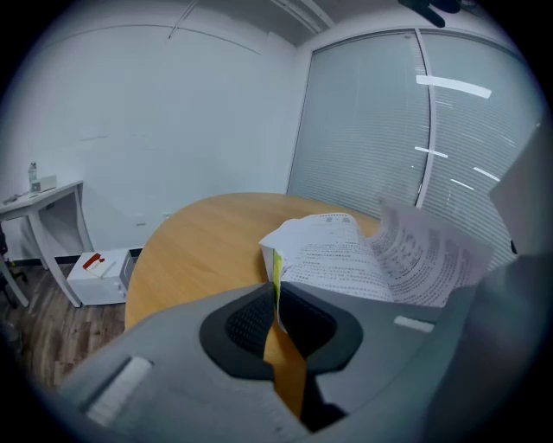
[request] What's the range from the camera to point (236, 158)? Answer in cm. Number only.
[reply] 112.2
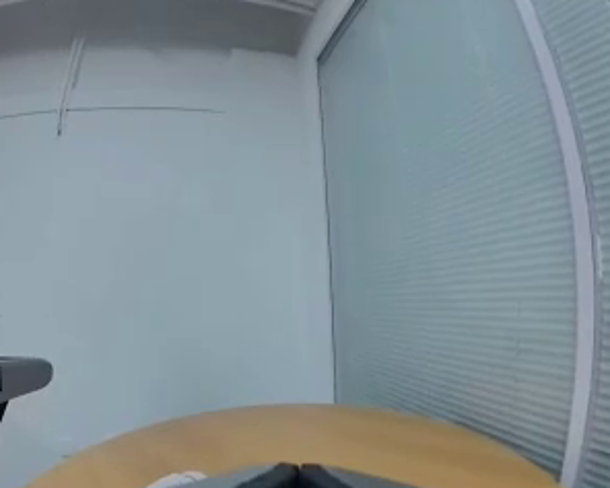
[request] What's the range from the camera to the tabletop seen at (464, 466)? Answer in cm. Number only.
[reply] 46.3
